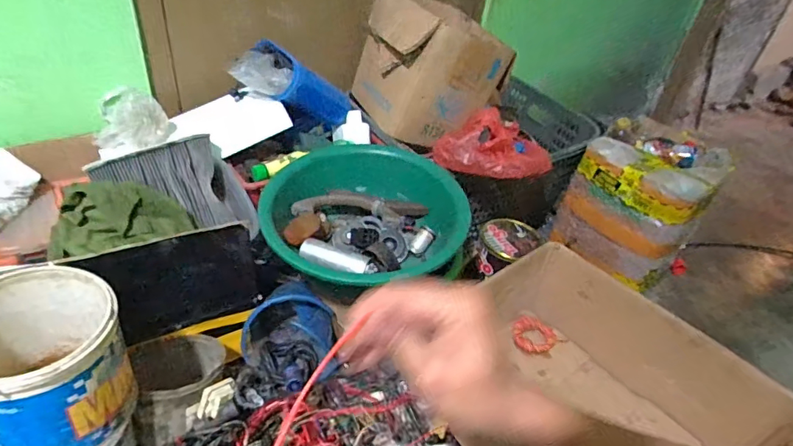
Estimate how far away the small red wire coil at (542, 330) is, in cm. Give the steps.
Edge pixels: (512, 338), (559, 339)
Real size ≈ 10.3 cm
Apparent size = √((559 - 512)² + (339 - 338)²) = 47 px
Focal length ≈ 480 px
Distance from the camera = focal length × real size / apparent size = 480 × 10.3 / 47 = 105.2 cm
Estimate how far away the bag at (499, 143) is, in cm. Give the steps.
Edge pixels: (433, 146), (552, 166)
Real size ≈ 24.9 cm
Apparent size = √((552 - 433)² + (166 - 146)²) = 121 px
Distance from the camera = focal length × real size / apparent size = 480 × 24.9 / 121 = 98.8 cm
